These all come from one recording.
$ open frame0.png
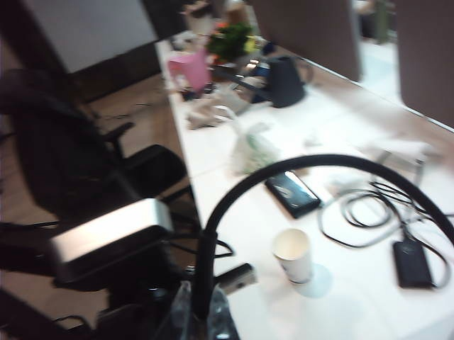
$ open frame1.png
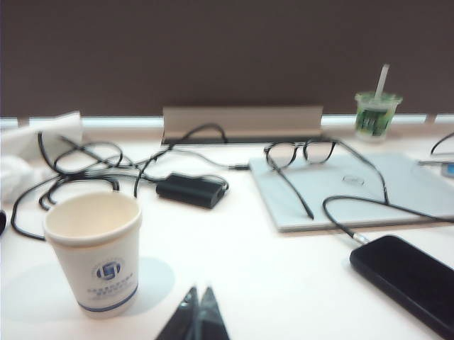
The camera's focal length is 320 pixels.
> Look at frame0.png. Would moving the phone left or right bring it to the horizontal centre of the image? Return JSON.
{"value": "left"}
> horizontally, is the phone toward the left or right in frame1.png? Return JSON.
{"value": "right"}
